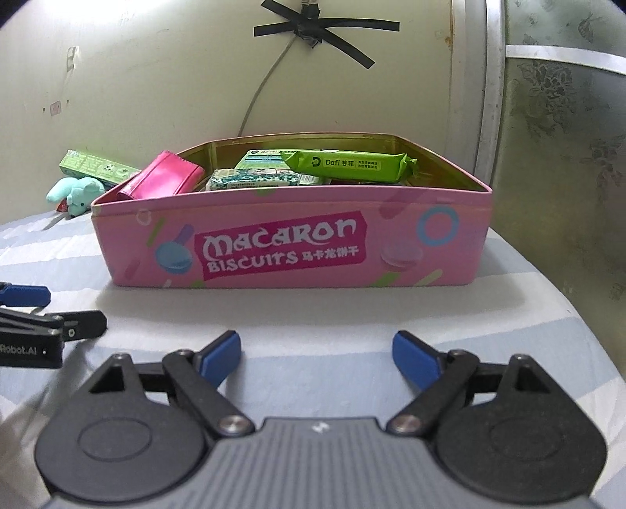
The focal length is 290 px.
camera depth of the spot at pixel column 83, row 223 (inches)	12.8
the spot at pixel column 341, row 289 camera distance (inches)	8.0
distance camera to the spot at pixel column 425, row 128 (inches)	16.3
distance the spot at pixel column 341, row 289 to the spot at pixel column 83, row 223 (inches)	15.5
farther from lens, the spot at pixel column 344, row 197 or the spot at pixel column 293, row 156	spot at pixel column 293, row 156
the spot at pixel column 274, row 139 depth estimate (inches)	15.3
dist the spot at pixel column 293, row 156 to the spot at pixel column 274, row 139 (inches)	6.9
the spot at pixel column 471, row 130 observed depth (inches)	14.8
